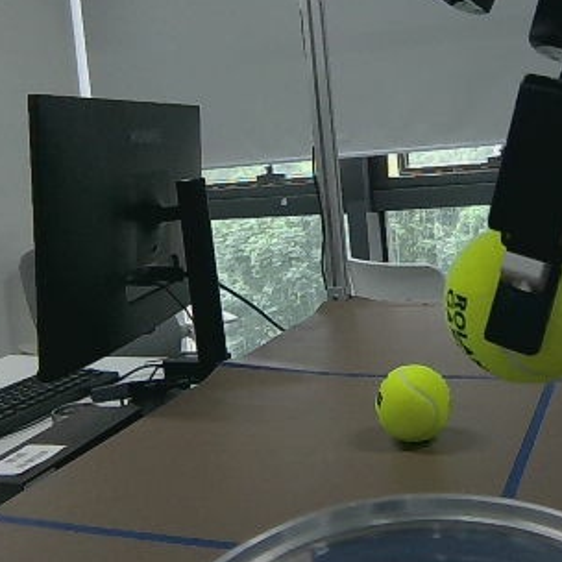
> Which one, the ball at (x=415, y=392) or the monitor, is not the rightmost of the two?
the monitor
> To push the ball closer to the monitor, which way in the camera image should the gripper shove it, right or left?
left
> If the image is read out row by row starting from the top, is the monitor reached after the ball?
no
